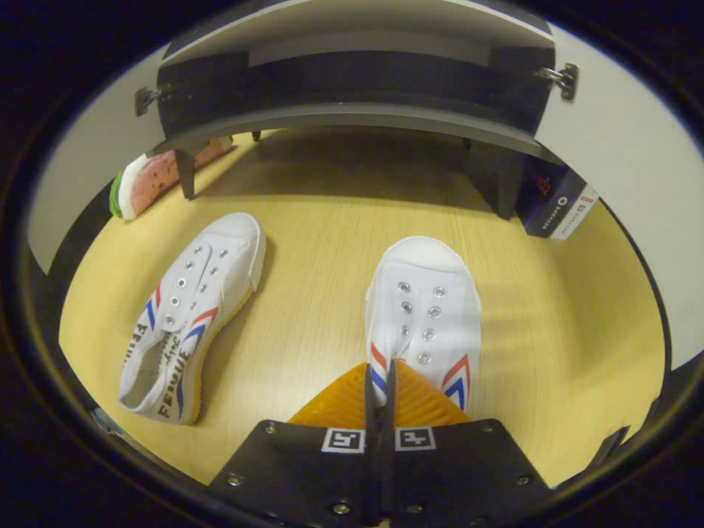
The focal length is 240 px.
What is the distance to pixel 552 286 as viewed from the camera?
186mm

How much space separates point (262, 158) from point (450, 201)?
318mm

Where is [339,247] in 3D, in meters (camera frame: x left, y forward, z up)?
(0.012, 0.223, 0.018)

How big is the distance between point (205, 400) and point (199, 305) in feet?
0.295

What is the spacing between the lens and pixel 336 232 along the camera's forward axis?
9.26 inches

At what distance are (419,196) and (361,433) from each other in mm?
278

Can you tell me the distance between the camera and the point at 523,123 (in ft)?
0.589

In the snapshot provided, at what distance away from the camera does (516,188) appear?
0.709ft

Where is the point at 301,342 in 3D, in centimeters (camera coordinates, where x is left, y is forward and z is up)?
(3.9, 16.7, -6.7)

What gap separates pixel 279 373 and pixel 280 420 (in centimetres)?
4.2

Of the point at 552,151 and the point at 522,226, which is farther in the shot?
the point at 522,226

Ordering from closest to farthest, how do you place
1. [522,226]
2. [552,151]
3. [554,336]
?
[552,151]
[554,336]
[522,226]

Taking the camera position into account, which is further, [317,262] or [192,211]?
[192,211]

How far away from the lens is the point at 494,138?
16.2 cm

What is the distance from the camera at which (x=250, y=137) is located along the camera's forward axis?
1.453 ft

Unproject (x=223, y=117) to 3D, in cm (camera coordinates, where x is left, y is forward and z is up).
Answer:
(17.1, 21.0, 20.8)

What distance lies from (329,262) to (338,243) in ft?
0.085

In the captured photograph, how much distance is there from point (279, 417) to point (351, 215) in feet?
0.737

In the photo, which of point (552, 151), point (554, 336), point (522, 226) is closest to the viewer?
point (552, 151)

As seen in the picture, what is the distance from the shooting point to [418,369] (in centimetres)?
12.8

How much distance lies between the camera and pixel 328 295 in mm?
191

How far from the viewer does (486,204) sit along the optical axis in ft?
0.873
